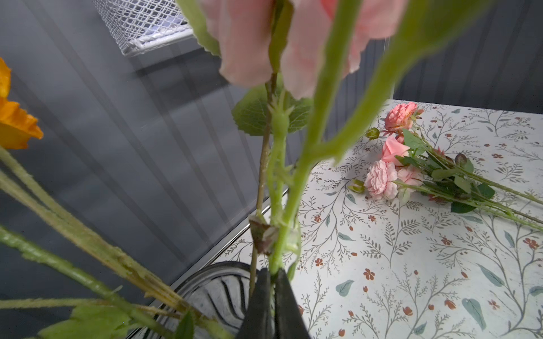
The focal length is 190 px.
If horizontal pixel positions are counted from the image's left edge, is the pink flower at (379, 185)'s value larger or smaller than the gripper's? larger
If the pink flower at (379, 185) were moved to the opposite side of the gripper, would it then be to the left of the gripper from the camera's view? yes
